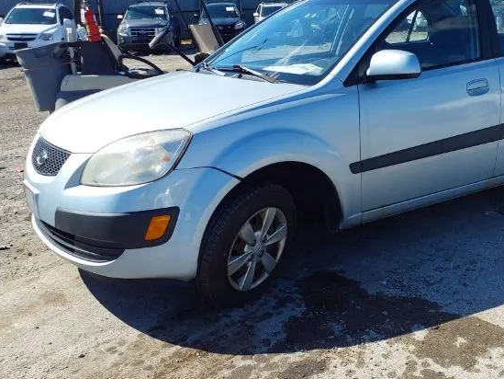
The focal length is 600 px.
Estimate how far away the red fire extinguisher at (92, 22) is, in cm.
606.6
